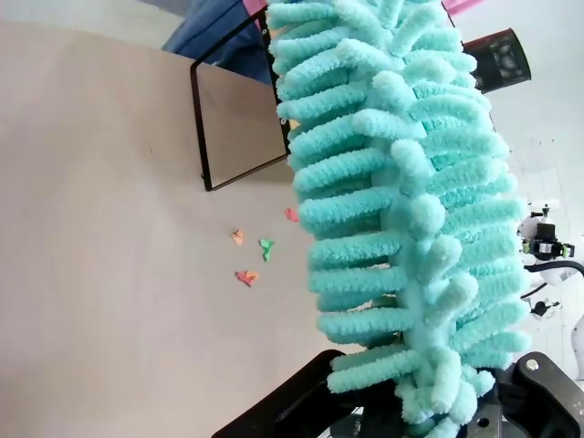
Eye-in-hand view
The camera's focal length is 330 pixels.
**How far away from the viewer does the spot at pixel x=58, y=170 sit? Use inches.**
12.2 inches

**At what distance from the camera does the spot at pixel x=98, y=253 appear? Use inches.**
13.8 inches

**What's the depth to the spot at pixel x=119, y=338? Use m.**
0.348 metres

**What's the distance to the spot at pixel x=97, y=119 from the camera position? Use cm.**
37.0 centimetres

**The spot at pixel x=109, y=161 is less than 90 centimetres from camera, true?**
yes

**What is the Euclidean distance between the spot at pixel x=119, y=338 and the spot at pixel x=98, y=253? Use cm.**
10.8 centimetres

